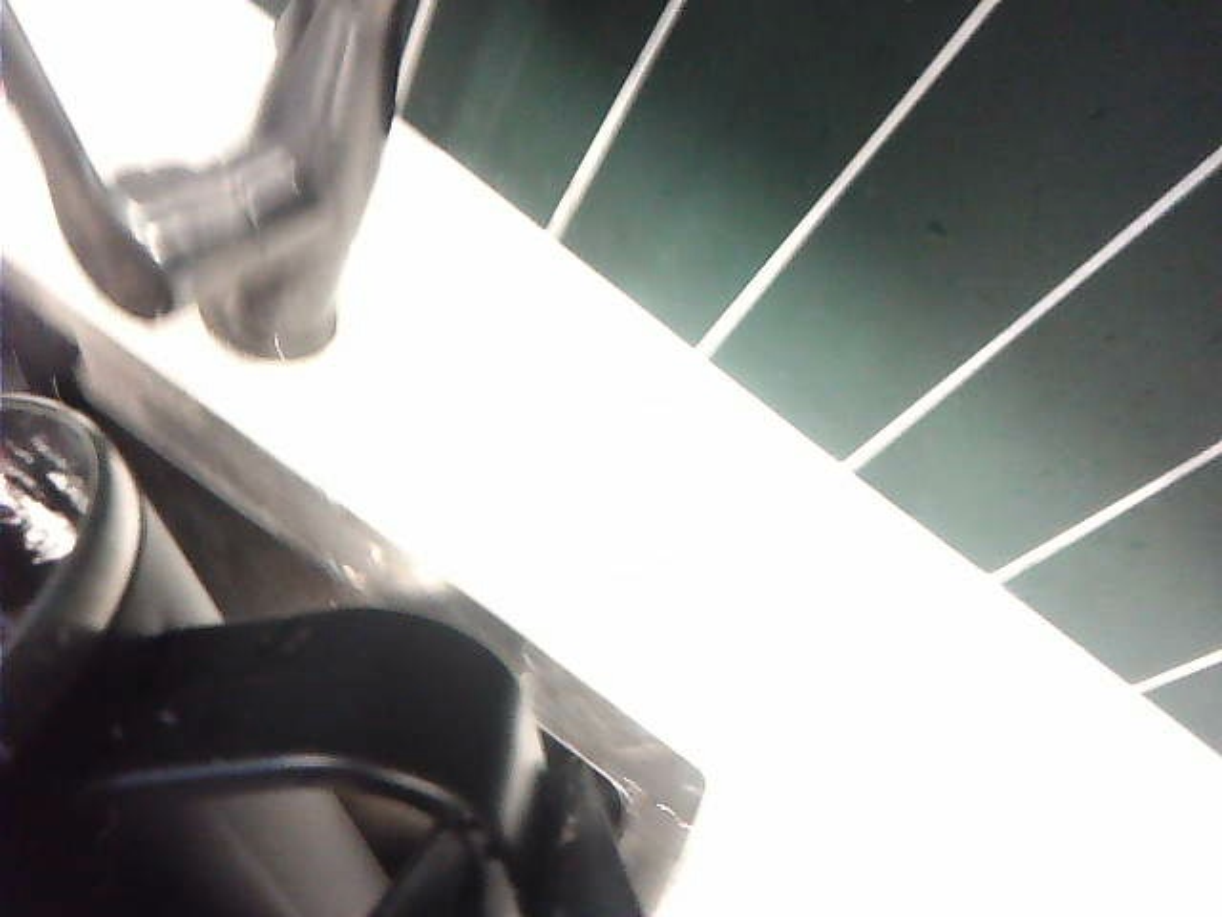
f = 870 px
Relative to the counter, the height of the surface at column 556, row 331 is 1.2 inches.
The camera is 10.7 inches above the counter.
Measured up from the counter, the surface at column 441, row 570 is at 0.0 inches.
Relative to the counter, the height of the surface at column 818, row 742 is 0.0 inches.
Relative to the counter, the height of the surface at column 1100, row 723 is 1.7 inches.
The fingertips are 7.1 inches off the counter.
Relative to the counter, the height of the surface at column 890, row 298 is 5.0 inches.
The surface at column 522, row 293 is 1.4 inches above the counter.
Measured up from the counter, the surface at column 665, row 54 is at 5.7 inches.
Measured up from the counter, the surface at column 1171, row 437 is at 5.9 inches.
